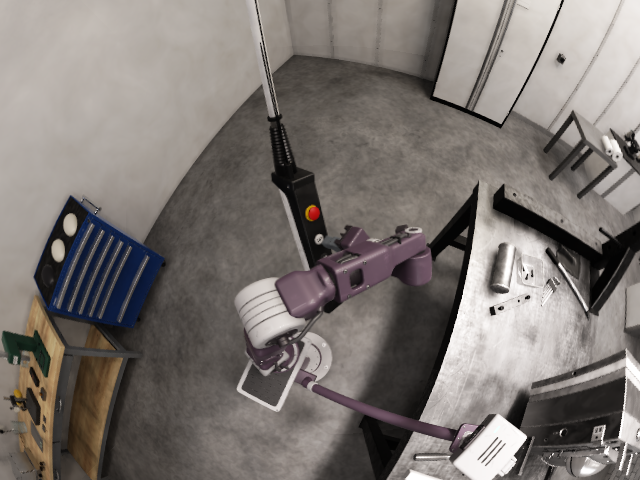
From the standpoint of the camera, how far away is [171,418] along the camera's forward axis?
1.38m

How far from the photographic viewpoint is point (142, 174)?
5.705ft

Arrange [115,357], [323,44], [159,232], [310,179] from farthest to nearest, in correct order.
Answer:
1. [323,44]
2. [159,232]
3. [115,357]
4. [310,179]

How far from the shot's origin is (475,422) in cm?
61.7

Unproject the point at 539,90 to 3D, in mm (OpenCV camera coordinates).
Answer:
(2763, -1882, 1821)

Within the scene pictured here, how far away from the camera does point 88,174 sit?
121.8 centimetres

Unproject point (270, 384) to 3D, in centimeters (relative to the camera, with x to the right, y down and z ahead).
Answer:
(-14.9, 43.5, 64.9)

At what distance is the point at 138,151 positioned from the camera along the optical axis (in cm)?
160.4

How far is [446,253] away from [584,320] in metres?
1.17

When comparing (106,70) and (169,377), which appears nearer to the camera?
(106,70)

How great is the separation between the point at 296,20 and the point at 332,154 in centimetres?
232.1

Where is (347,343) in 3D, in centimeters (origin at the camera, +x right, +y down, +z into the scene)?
(18.7, 70.4, 157.9)

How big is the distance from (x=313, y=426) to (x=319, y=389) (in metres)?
1.19

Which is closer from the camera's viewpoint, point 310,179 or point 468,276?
point 310,179

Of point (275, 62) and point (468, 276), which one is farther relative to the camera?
point (275, 62)

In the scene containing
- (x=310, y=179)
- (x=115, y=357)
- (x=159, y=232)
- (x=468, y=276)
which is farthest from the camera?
(x=159, y=232)

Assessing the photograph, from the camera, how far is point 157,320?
5.603 ft

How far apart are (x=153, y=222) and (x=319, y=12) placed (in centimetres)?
325.3

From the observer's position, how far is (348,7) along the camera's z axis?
6.871ft

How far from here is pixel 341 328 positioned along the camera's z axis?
1622 mm

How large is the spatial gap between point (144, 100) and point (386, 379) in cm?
280.4

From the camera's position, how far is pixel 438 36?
2007 mm

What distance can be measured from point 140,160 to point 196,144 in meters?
0.70
